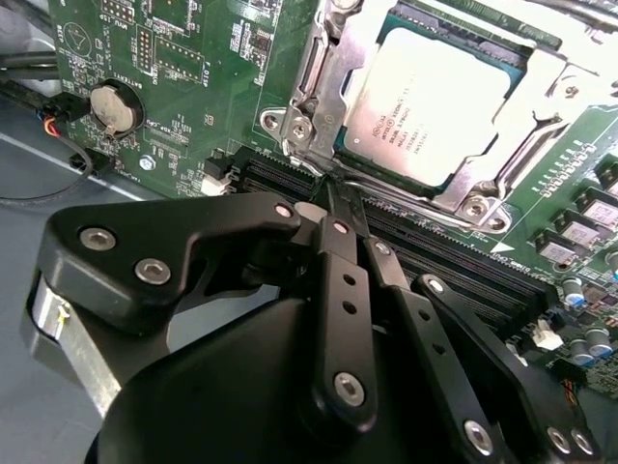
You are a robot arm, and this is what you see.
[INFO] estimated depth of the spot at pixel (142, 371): 6.1 centimeters.
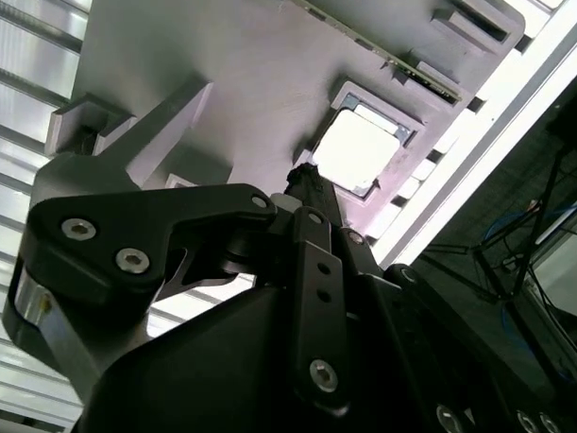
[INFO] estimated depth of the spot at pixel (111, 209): 8.5 centimeters.
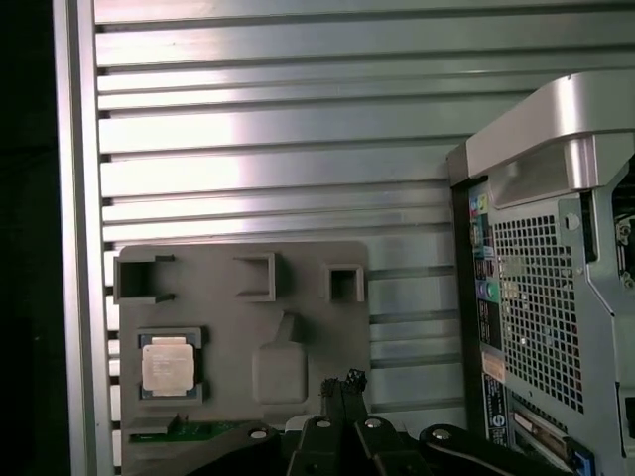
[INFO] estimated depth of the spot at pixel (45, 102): 118.2 centimeters.
